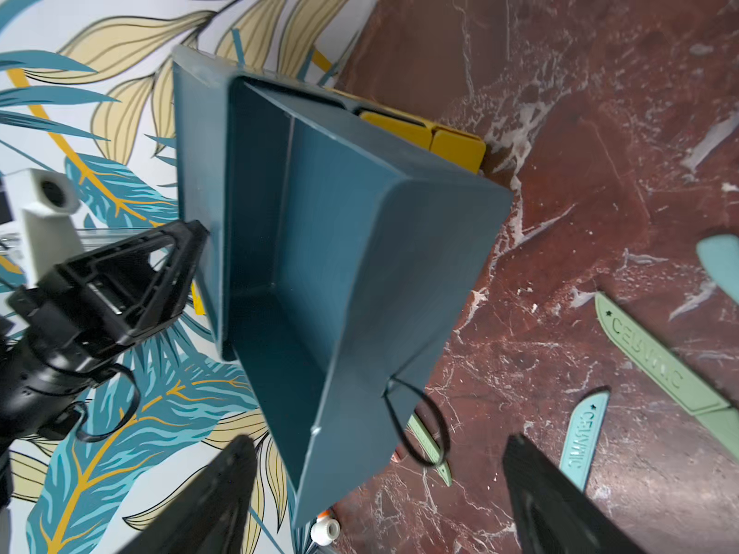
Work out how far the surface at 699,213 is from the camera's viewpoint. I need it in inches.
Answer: About 7.2 inches.
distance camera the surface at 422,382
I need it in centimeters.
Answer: About 16.6 centimeters.
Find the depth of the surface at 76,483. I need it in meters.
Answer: About 0.572 meters.
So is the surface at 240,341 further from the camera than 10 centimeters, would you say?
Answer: Yes.
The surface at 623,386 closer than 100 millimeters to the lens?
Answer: No.
